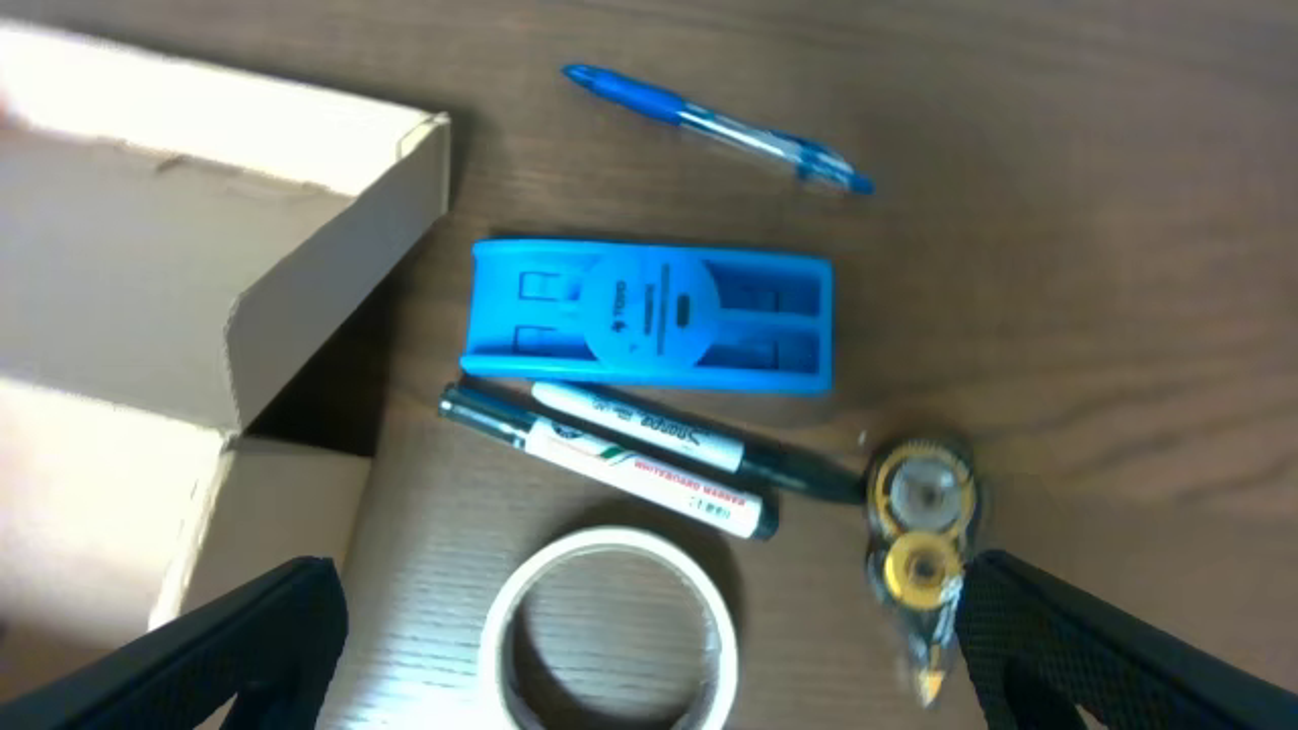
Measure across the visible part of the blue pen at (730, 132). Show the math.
Actual span: about 13.9 cm
Endpoints: (568, 75), (870, 183)
Apparent span = sqrt((870 - 568)^2 + (183 - 75)^2) = 321 px
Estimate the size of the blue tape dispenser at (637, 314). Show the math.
Actual span: about 14.2 cm
Endpoints: (470, 304), (831, 326)
Apparent span = sqrt((831 - 470)^2 + (326 - 304)^2) = 362 px
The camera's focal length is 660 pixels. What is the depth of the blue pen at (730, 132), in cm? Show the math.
Depth = focal length * actual span / apparent span = 660 * 13.9 / 321 = 28.6 cm
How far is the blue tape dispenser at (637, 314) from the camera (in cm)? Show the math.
Depth = focal length * actual span / apparent span = 660 * 14.2 / 362 = 25.9 cm
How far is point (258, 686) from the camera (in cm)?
8.2
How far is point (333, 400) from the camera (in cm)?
26.7
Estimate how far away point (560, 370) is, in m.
0.246
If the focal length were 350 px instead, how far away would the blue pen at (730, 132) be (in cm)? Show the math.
Depth = focal length * actual span / apparent span = 350 * 13.9 / 321 = 15.2 cm
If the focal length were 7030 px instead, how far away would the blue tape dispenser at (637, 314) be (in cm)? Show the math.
Depth = focal length * actual span / apparent span = 7030 * 14.2 / 362 = 275.8 cm
